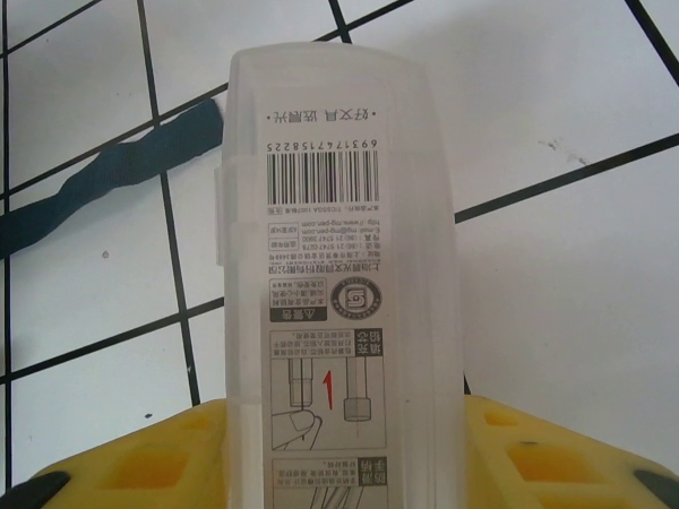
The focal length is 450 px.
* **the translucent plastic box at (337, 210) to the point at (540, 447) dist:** 5.0 centimeters
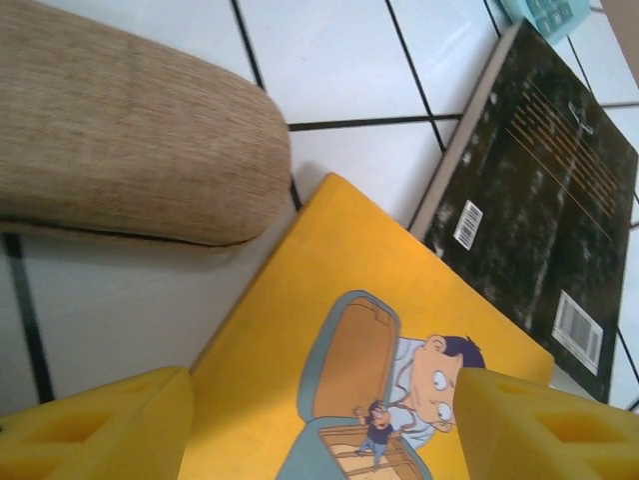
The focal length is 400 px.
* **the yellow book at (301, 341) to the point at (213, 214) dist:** 5.3 centimeters
